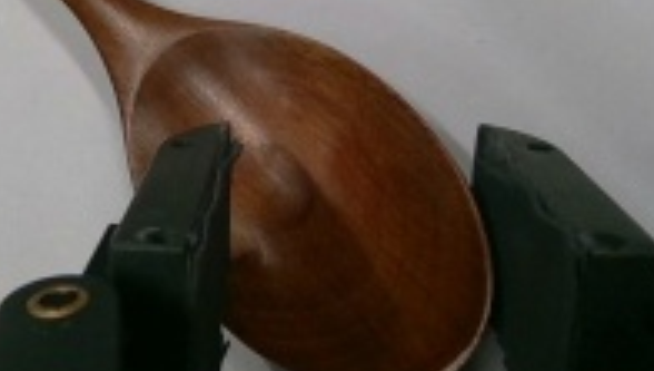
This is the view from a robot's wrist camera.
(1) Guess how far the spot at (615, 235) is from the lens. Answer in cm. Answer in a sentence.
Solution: In this image, the depth of the spot at (615, 235) is roughly 7.2 cm.
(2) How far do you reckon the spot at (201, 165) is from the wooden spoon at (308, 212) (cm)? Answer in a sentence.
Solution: Going straight from the spot at (201, 165) to the wooden spoon at (308, 212) covers 1.5 cm.
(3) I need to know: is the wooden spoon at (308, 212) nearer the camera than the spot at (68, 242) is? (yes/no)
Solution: Yes.
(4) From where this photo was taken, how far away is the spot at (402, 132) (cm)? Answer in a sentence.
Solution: From the viewpoint of this photo, the spot at (402, 132) is 9.4 cm away.
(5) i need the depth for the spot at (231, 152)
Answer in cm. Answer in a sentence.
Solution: The spot at (231, 152) appears at a camera distance of 9.0 cm.
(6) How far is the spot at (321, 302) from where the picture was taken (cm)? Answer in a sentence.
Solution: The spot at (321, 302) lies at roughly 8.8 cm from the camera.
